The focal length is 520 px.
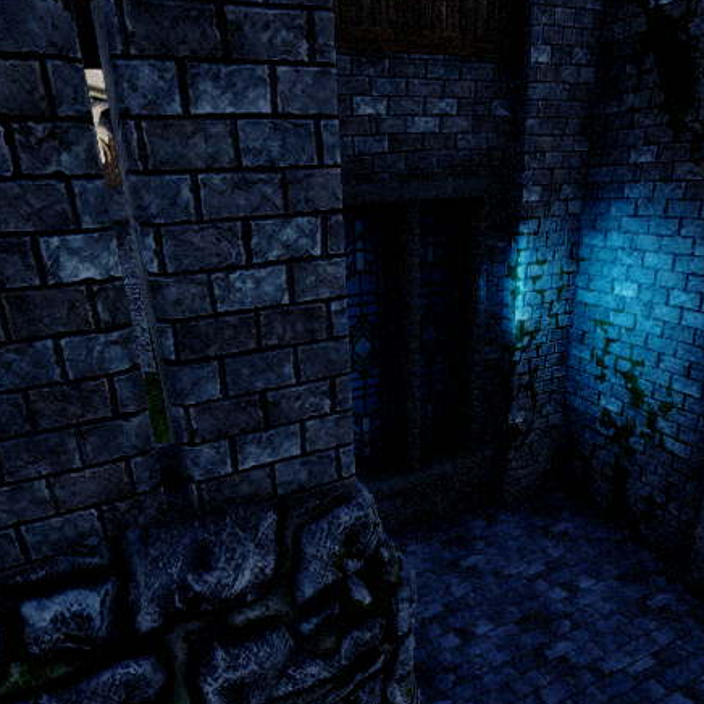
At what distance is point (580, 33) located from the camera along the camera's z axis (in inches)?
235

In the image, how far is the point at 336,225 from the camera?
225 centimetres

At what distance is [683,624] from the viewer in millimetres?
5483

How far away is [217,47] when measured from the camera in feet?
6.22

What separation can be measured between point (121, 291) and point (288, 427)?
926 millimetres

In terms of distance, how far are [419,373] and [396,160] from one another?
99.9 inches

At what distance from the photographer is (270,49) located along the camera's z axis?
197 cm

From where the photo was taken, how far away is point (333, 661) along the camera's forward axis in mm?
2501

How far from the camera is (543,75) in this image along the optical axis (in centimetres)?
593

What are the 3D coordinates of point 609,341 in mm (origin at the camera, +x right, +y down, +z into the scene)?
(3377, -129, 6753)

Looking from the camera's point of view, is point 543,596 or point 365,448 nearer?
point 543,596

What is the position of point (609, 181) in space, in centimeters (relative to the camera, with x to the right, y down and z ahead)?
(318, -209, 640)

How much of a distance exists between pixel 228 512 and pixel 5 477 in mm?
897

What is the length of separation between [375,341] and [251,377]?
4.50m

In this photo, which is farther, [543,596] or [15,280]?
[543,596]

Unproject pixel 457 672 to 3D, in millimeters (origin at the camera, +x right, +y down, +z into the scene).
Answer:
(1055, 3197, 5055)

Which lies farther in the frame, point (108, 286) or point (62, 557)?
point (62, 557)

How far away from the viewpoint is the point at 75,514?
2.12 metres

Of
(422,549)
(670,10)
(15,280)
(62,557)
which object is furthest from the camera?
(422,549)

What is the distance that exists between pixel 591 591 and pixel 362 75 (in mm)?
6305

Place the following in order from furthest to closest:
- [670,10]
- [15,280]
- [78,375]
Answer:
[670,10] → [78,375] → [15,280]

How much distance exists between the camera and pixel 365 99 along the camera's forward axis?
215 inches

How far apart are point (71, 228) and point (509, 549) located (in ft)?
21.4
